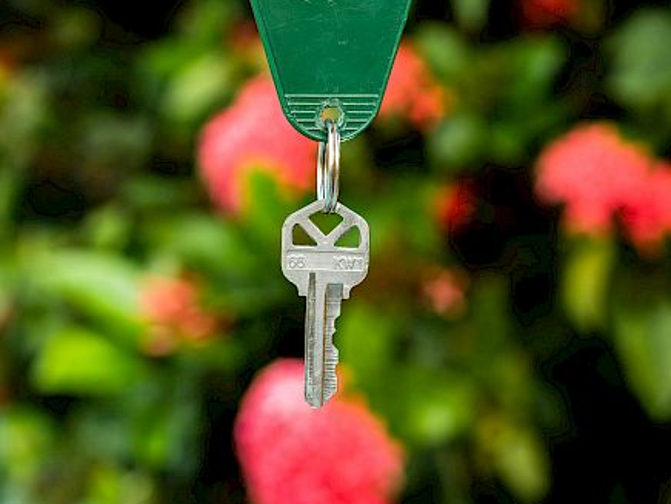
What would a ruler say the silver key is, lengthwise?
roughly 5.5cm
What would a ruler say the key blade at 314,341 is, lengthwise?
roughly 3.5cm
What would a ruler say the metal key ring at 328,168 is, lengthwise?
roughly 2.5cm
